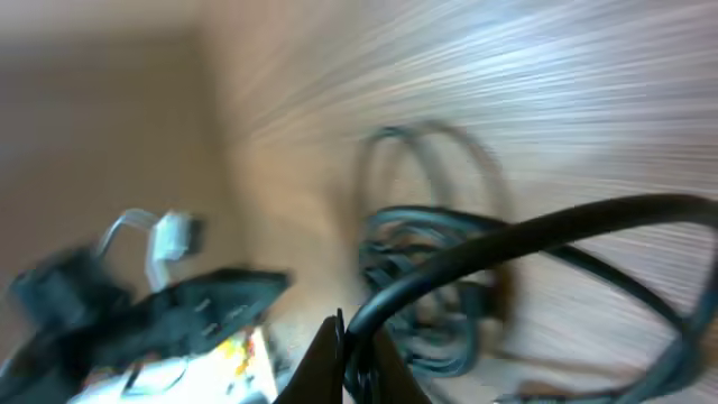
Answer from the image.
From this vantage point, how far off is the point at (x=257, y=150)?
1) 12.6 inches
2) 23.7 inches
2)
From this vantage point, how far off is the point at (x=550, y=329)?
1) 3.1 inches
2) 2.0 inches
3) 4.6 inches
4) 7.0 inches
4)
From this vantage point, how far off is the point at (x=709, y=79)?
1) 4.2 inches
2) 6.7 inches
1)
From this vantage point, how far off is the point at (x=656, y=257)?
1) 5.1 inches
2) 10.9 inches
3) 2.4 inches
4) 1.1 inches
1)
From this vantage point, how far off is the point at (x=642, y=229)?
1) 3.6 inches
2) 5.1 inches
2)
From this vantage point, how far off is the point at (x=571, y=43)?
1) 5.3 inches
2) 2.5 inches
1)
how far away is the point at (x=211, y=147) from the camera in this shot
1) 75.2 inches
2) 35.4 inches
2)
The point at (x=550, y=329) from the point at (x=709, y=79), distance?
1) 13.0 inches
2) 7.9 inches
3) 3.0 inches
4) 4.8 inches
4)
